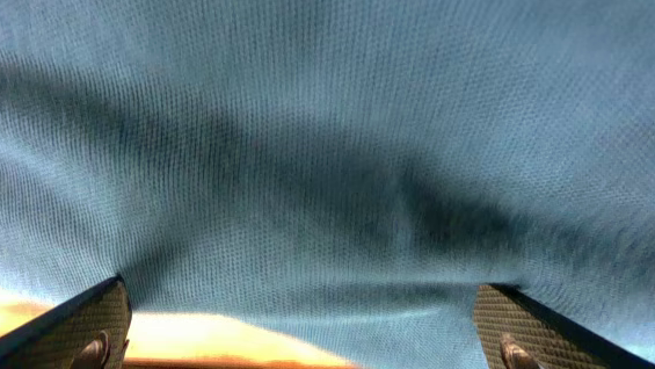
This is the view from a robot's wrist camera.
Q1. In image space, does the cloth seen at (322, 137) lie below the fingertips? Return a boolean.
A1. false

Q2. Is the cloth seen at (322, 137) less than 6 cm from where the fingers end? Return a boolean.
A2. true

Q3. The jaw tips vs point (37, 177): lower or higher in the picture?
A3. lower

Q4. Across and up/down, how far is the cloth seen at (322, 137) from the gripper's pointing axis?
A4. 0.3 cm right / 4.1 cm up

